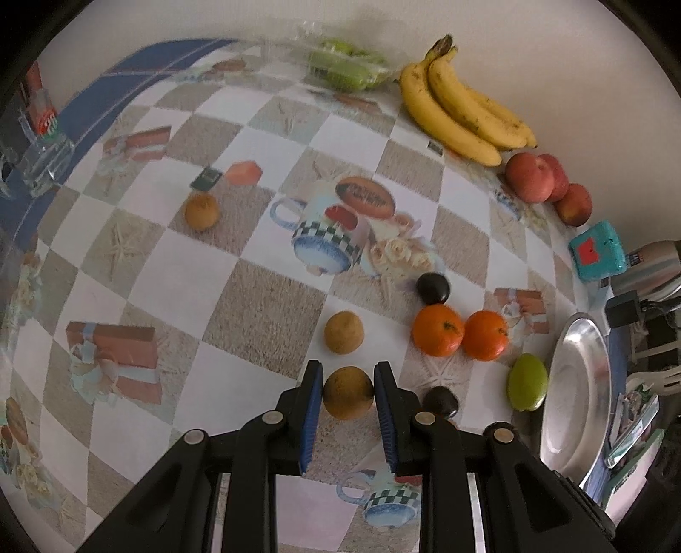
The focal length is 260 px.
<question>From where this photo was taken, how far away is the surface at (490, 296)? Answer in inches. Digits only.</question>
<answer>8.6</answer>
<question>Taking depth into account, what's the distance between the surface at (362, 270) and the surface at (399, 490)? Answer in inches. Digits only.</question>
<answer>6.6</answer>
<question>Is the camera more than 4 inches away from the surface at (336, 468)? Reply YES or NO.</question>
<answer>YES</answer>
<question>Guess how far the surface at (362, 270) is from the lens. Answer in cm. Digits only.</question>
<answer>19.1</answer>
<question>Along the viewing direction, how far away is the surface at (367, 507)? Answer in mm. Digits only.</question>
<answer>141</answer>
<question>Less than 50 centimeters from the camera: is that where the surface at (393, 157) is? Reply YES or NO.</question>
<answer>YES</answer>
